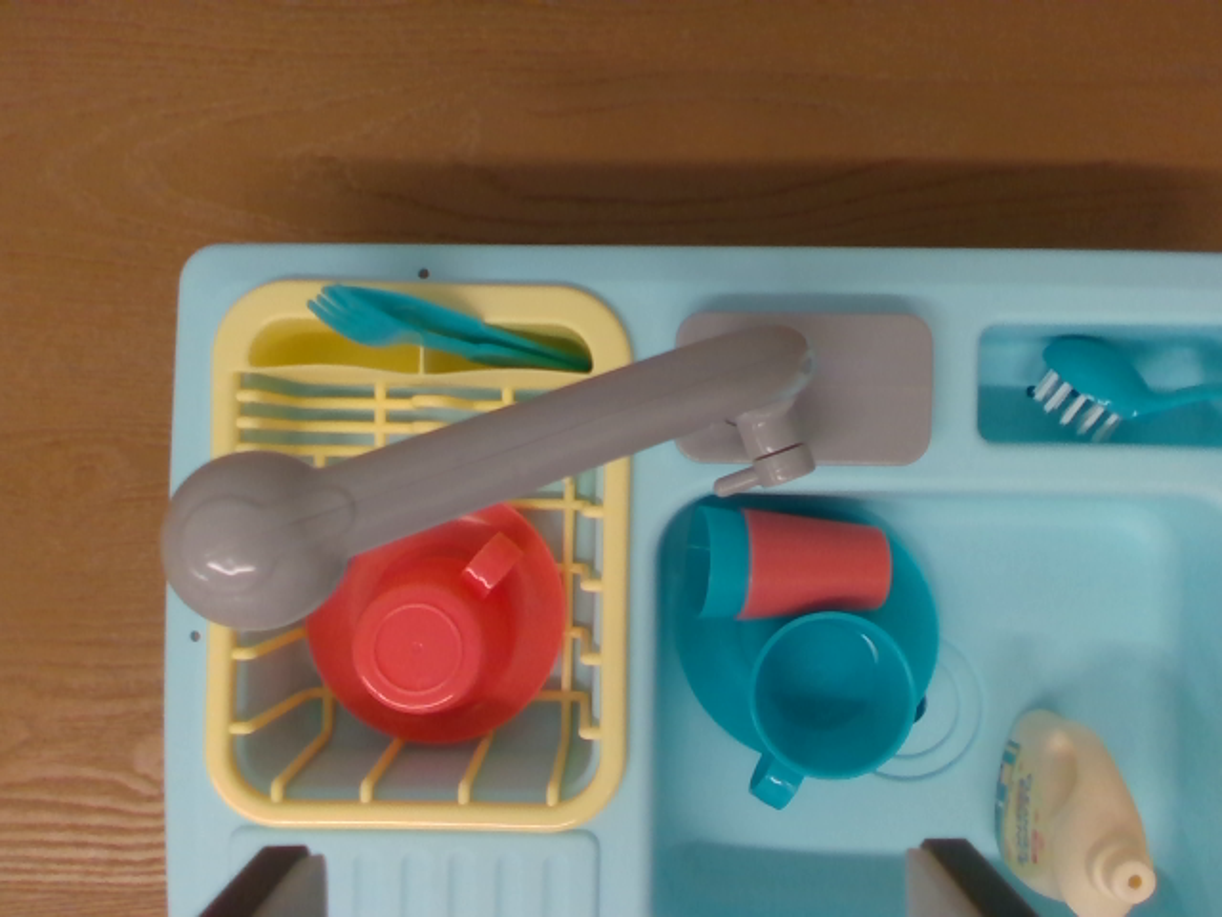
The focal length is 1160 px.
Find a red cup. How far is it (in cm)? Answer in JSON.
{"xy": [434, 640], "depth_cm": 39.9}
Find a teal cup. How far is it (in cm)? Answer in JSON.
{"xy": [833, 692], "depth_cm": 44.8}
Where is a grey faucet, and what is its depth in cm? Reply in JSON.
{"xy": [260, 533], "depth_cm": 20.1}
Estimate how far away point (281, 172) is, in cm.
50.3
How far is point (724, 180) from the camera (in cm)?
49.5
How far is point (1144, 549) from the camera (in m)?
0.45
